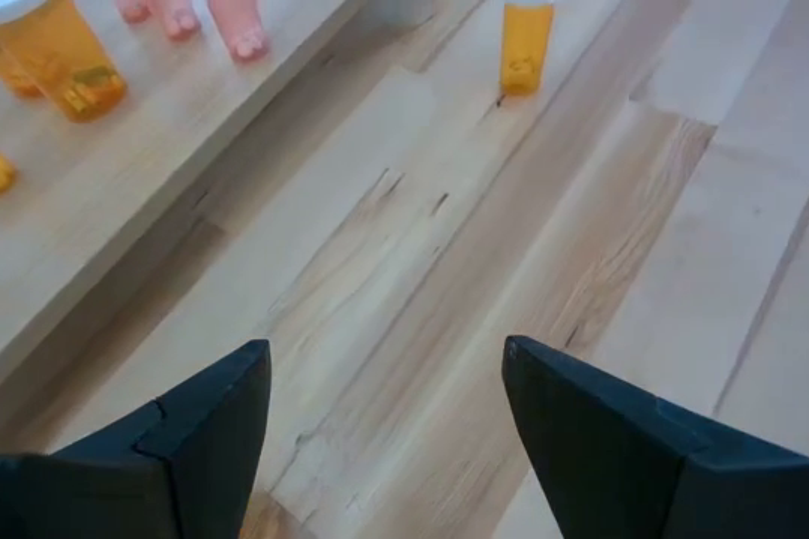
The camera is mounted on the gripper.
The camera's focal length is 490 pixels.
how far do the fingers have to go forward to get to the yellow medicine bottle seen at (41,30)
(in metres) Estimated 0.150 m.
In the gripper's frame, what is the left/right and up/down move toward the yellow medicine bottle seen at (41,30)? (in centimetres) It's 14.9 cm to the left and 8.6 cm up in the gripper's frame.
